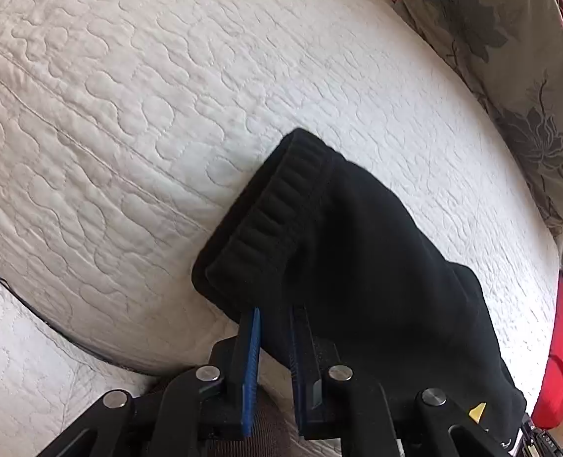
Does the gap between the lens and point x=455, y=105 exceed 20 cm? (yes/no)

Yes

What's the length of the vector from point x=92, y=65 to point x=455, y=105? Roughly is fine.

Approximately 42 cm.

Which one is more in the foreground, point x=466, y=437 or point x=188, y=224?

Should be point x=466, y=437.

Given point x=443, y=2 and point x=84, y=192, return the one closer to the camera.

Point x=84, y=192 is in front.

